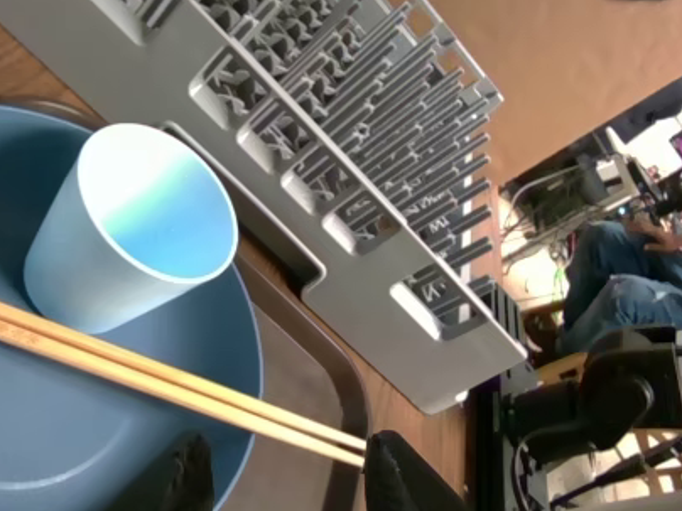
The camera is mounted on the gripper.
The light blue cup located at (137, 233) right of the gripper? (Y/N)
N
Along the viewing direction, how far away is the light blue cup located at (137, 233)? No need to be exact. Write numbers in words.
twenty-eight centimetres
